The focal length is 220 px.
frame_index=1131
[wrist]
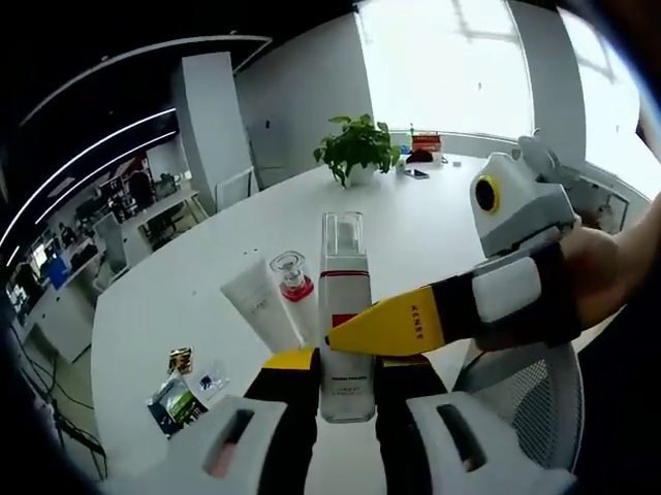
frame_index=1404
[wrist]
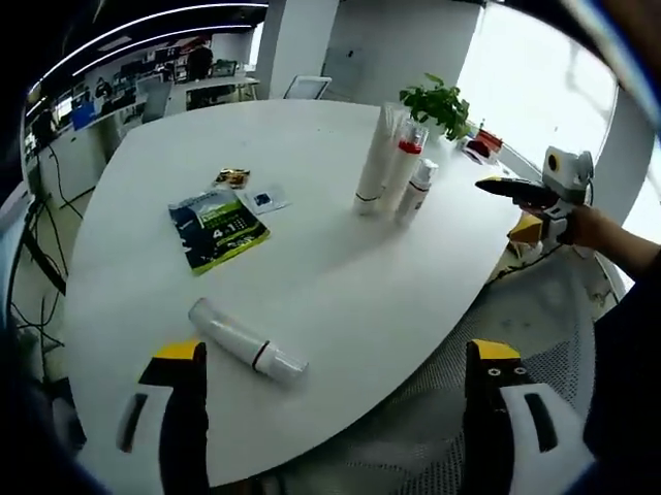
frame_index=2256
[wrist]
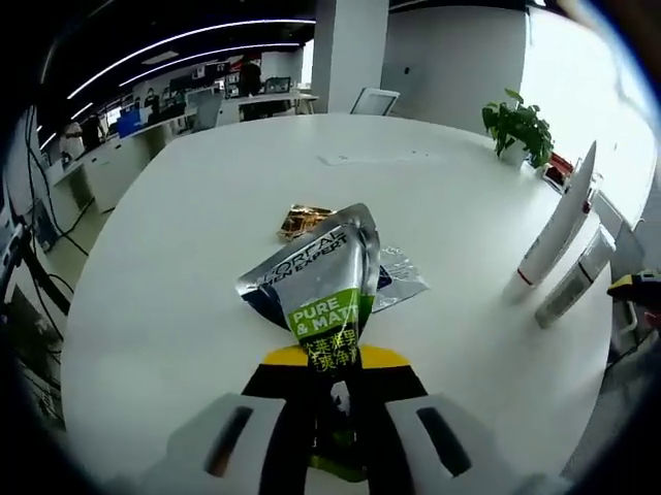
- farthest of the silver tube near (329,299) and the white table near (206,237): The white table.
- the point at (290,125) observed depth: 0.65 m.
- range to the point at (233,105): 1.61 m.
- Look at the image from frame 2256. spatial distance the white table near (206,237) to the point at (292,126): 0.57 m.
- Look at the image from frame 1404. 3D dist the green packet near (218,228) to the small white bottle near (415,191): 0.29 m.
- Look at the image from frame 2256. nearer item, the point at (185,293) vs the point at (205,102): The point at (185,293).
